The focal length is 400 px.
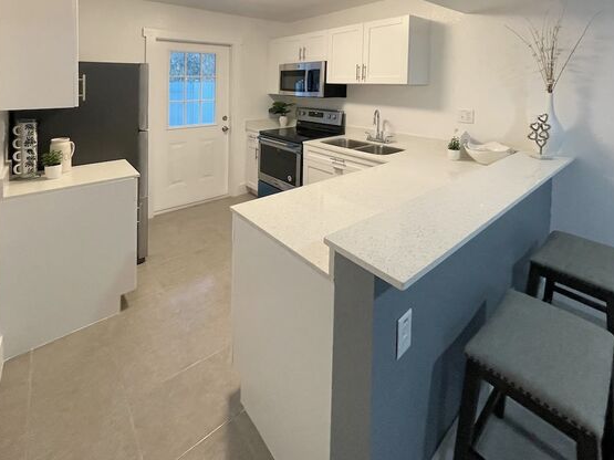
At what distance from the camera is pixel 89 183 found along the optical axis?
7.71ft

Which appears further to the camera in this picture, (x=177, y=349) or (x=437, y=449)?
(x=177, y=349)

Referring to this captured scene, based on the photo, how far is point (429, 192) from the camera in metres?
1.50

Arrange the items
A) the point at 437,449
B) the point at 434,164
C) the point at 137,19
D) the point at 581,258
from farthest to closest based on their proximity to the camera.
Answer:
the point at 137,19
the point at 434,164
the point at 581,258
the point at 437,449

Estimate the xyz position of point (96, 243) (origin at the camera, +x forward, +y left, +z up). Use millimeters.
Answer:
(2440, 1253, -82)

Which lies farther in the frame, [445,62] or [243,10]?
[243,10]

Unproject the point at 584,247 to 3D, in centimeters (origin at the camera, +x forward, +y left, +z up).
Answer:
(189, -133, -8)

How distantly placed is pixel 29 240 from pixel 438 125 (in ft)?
10.0

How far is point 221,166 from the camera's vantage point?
16.9ft

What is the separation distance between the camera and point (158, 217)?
15.0 ft

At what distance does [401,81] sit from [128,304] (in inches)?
106

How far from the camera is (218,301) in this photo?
276cm

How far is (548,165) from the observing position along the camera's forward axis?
2.18 meters

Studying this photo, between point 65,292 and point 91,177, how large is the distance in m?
0.69

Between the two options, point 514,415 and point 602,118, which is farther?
point 602,118

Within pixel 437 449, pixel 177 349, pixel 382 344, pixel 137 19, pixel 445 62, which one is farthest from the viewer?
pixel 137 19

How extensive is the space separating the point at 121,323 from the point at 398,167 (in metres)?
1.99

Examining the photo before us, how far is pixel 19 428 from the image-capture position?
1.71 metres

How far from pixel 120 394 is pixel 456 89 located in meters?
3.12

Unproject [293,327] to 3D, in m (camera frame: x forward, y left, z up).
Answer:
(1.36, 0.04, -0.33)

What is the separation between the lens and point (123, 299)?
2759 millimetres

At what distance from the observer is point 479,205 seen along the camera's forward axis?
1370 millimetres

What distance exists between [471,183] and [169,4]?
3.93 meters
